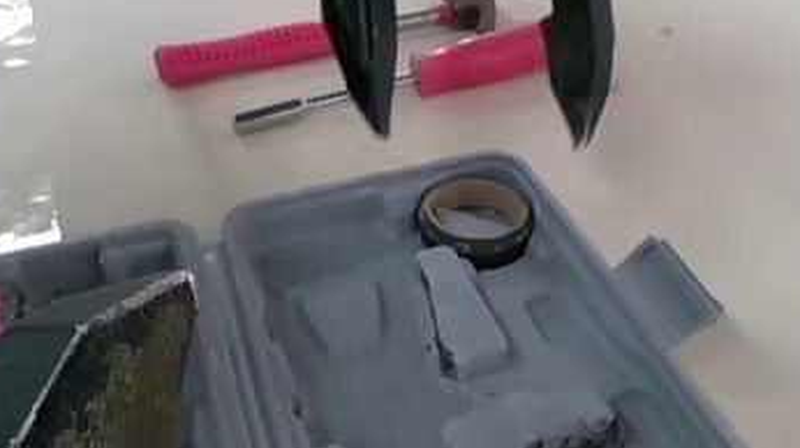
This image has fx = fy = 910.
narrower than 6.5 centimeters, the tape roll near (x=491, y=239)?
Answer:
yes
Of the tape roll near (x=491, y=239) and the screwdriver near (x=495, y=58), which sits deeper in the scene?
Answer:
The screwdriver.
